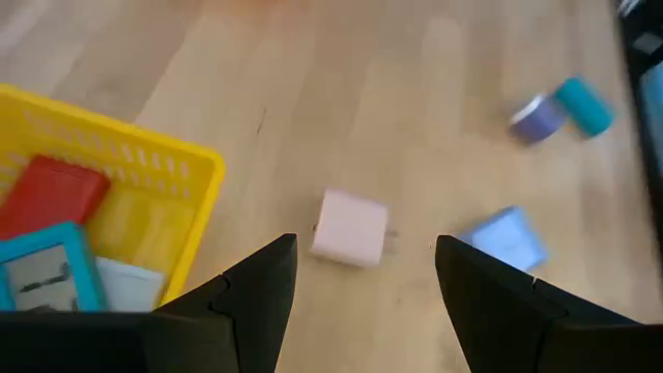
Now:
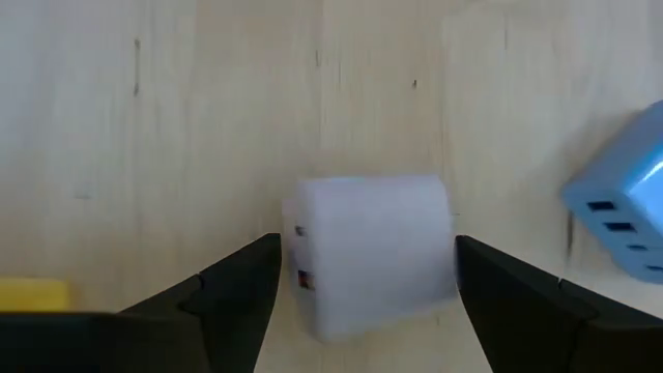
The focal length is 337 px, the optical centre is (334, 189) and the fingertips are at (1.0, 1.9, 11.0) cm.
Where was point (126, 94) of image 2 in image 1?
[252, 133]
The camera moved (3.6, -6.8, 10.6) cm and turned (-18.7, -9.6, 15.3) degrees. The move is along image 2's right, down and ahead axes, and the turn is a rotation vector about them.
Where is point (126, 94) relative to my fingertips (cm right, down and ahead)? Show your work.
Same point in image 1: (252, 133)
Lens distortion: small
Without the rotation = (252, 133) rotated by (18.7, 9.6, -15.3) degrees = (276, 33)
Disparity in x = 276 - 126 = 150 px
Pixels from centre = 276 - 334 = -58 px
Depth = (focal length · move right - pixels from centre · move ahead) / disparity = (337 · 3.6 - (-58) · 10.6) / 150 = (1213.2 - (-614.8)) / 150 = 1828 / 150 = 12.2 cm
Right of the camera ≈ -7.7 cm
Down from the camera ≈ -3.5 cm
From the fingertips = (right, down, depth) - fingertips = (-7.7, -3.5, 12.2) - (1.0, 1.9, 11.0) = (-8.7, -5.4, 1.2) cm
Would the fingertips close on that exact spot? no
